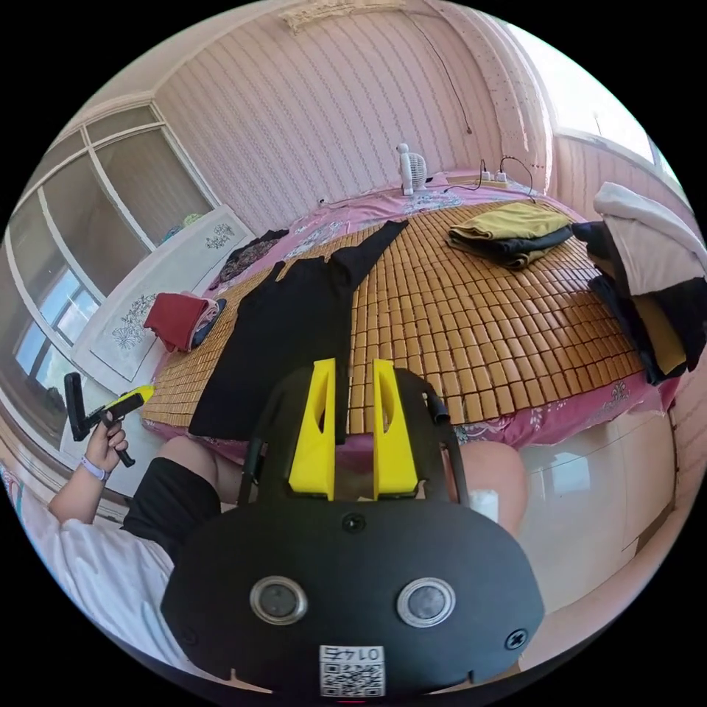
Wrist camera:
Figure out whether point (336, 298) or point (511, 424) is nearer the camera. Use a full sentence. Of point (336, 298) and point (511, 424), the one nearer the lens is point (511, 424).
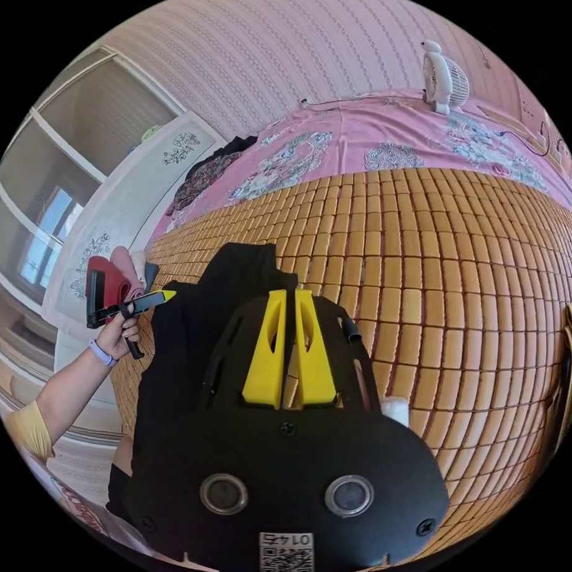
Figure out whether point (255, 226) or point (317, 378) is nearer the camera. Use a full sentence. Of point (255, 226) and point (317, 378), the one nearer the lens is point (317, 378).
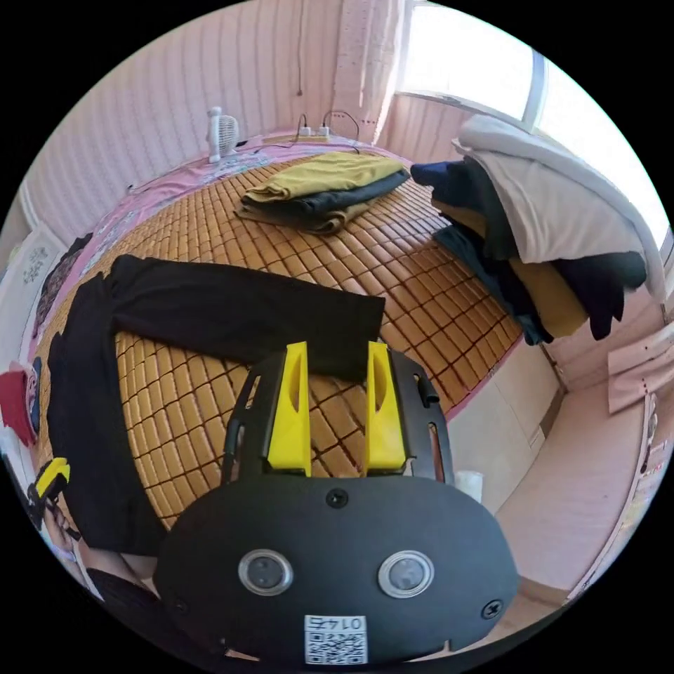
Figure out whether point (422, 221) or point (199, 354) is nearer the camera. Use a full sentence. Of point (422, 221) and point (199, 354), the one nearer the lens is point (199, 354).
